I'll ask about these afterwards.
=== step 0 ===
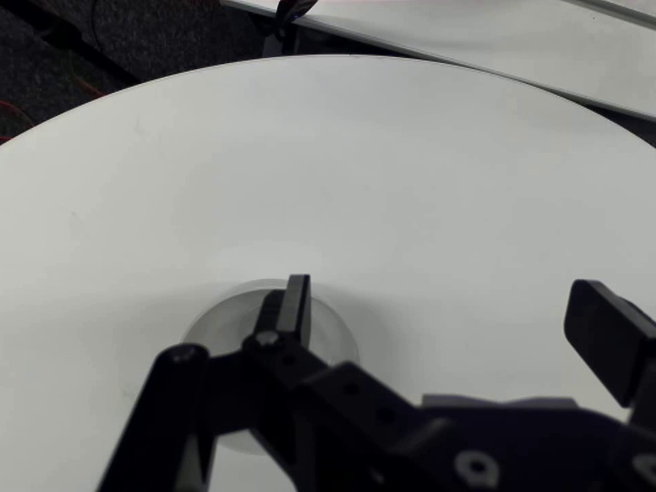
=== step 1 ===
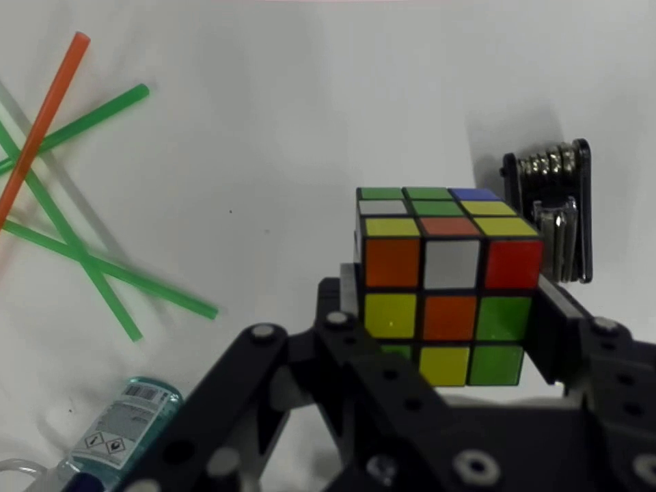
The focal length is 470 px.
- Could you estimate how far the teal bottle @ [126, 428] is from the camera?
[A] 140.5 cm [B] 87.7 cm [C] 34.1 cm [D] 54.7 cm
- C
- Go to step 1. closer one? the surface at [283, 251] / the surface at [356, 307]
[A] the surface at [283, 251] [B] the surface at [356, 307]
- B
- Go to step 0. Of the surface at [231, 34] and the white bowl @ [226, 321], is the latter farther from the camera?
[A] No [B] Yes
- A
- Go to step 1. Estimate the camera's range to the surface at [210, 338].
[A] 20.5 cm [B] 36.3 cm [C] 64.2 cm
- B
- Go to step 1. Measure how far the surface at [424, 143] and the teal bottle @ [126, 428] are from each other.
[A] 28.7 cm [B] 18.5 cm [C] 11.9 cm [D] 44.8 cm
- A
